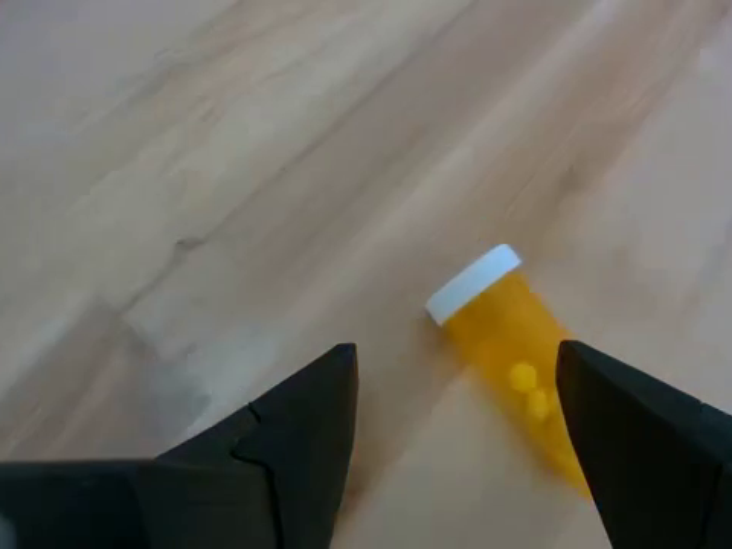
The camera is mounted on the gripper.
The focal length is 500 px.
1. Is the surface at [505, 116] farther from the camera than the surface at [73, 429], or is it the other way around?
surface at [505, 116]
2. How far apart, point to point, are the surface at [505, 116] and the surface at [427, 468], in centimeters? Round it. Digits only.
11
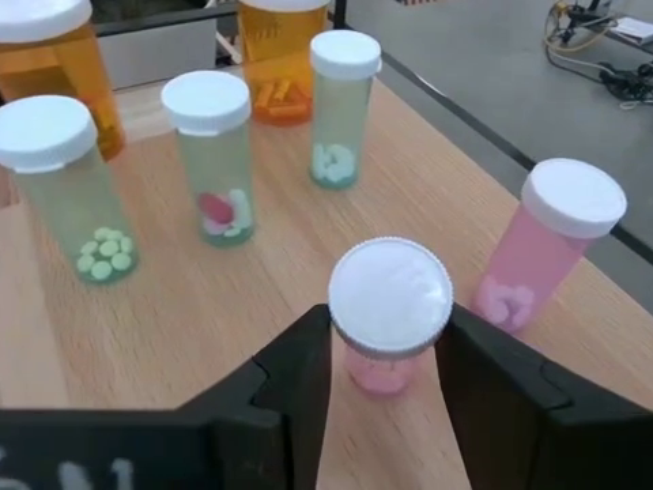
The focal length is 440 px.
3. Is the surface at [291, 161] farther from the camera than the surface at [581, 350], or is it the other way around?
surface at [291, 161]
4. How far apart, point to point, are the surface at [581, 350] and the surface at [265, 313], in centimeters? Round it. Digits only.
12
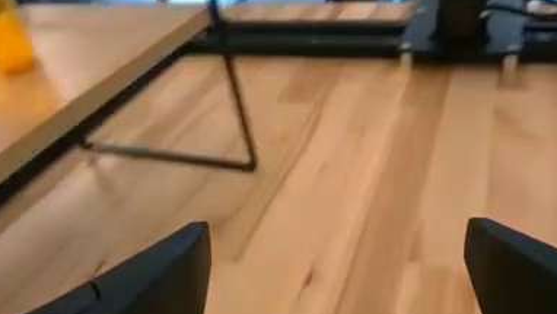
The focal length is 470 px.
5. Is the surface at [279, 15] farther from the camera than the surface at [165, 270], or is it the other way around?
surface at [279, 15]
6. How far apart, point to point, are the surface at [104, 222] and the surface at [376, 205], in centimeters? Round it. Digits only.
22
